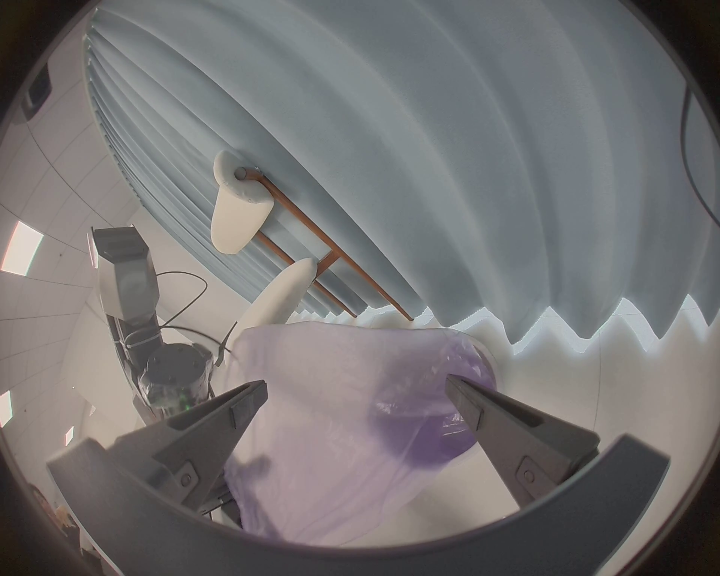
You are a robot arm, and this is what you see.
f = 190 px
How far is pixel (394, 251) from me, looking through this camera in cm? A rough figure will do. Answer: about 39 cm
Find the depth of pixel (374, 206). I need it in cm. A rough figure will do. Answer: about 34 cm
How much distance separates the camera from pixel (533, 342) in cm? A rough figure will do. Answer: about 37 cm
Is pixel (409, 201) less than 59 cm out from the lens? Return a boolean. Answer: true
Estimate the distance that separates pixel (293, 250) and pixel (394, 251). I need it in cm. A rough figure will do. Answer: about 42 cm
How much farther into the scene does pixel (398, 290) lie than pixel (492, 149) in cm? A rough figure will do. Answer: about 40 cm
Quick one: depth of pixel (293, 250) in cm? A rough figure will do. Answer: about 67 cm
